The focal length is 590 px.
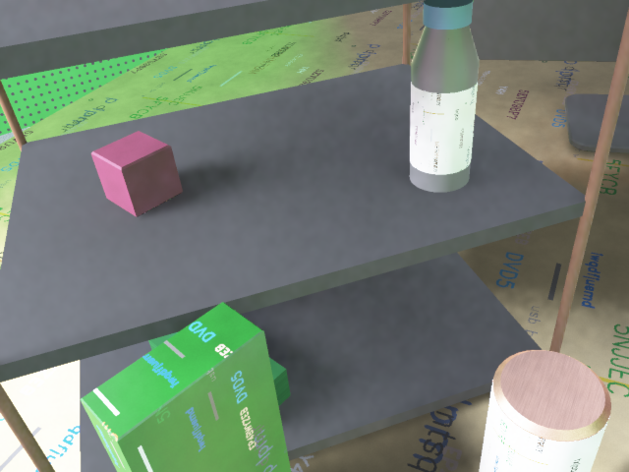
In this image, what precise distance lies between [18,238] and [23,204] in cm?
4.9

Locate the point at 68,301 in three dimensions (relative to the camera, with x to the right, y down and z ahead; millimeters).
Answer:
(-151, 40, 360)

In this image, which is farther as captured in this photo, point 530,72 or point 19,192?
point 530,72

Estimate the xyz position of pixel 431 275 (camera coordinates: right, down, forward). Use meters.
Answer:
(0.120, 0.041, 0.597)

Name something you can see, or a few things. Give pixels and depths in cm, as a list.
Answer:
- bottle [443,97]: 37.8 cm
- block [138,172]: 41.3 cm

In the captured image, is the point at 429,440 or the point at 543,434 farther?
the point at 429,440

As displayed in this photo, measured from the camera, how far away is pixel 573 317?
21.75 inches

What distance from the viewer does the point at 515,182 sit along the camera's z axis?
42.3cm

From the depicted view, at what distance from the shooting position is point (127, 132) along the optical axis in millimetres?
545

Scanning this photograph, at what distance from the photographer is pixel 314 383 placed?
50.0cm

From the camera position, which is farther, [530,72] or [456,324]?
[530,72]

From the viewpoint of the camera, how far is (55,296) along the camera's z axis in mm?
365

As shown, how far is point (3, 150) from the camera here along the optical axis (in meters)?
0.939

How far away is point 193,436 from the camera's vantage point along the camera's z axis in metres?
0.309

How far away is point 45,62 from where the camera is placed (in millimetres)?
244

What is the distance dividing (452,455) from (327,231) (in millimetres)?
204

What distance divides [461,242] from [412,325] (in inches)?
7.08

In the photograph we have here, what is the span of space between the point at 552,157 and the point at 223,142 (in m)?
0.482
